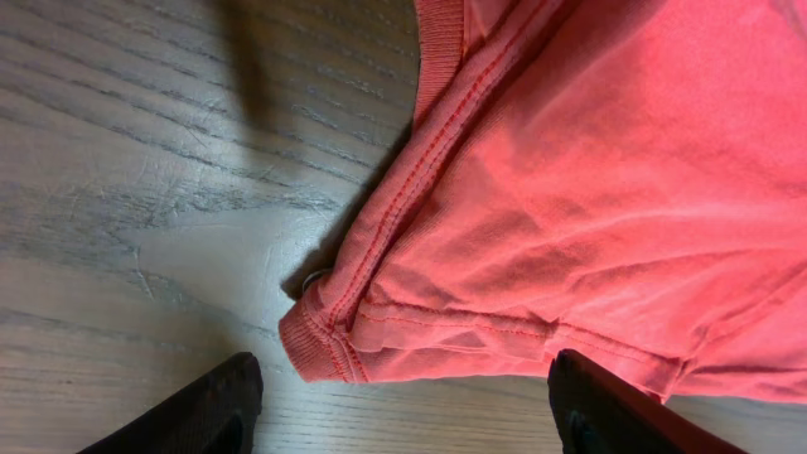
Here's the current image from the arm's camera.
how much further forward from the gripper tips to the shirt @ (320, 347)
about 4.2 cm
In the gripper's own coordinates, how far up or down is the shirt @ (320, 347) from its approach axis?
down: 3.1 cm
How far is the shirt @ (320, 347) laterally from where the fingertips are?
left: 3.0 cm
